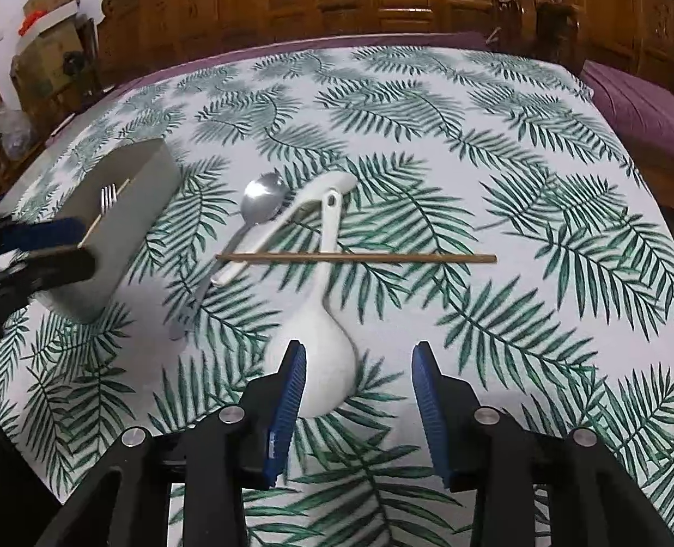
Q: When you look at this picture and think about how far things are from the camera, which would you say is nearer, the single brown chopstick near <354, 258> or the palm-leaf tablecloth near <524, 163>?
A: single brown chopstick
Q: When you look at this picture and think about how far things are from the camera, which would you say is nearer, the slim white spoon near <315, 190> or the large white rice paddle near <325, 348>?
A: large white rice paddle
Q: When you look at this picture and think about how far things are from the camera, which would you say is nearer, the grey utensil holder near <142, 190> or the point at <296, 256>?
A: point at <296, 256>
